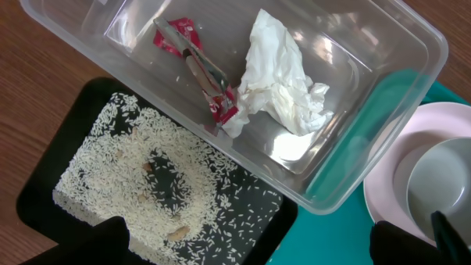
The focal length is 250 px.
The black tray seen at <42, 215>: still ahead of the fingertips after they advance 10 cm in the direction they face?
yes
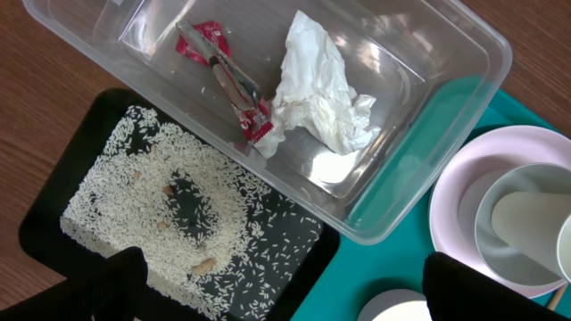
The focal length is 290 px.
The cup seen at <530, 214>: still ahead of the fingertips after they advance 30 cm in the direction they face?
no
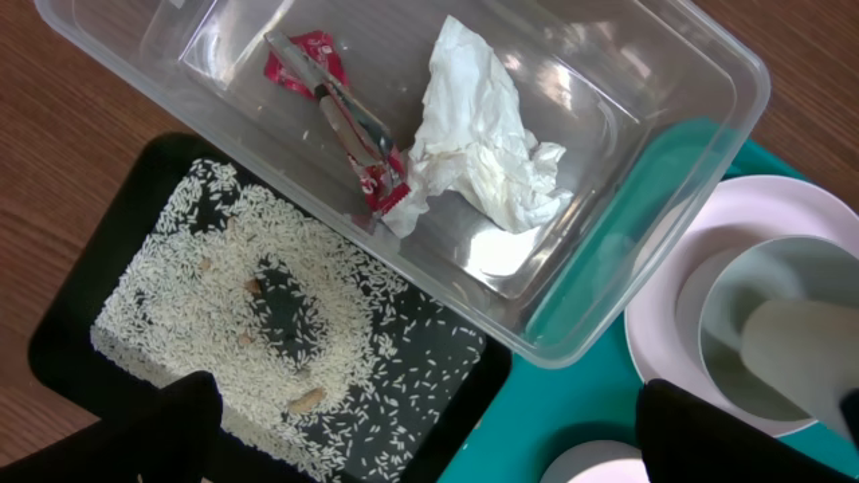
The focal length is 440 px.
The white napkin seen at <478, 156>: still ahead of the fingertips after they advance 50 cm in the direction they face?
no
